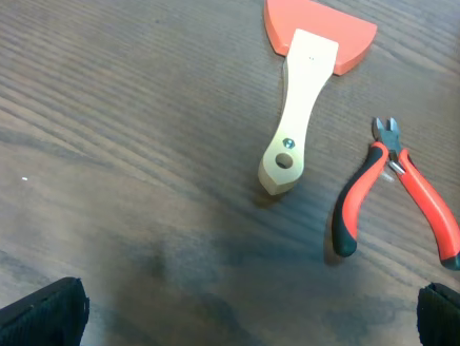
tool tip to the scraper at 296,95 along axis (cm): 15
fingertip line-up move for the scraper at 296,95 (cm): right 3 and up 2
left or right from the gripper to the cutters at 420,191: right
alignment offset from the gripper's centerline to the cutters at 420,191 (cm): right 11 and down 3
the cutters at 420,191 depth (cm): 22
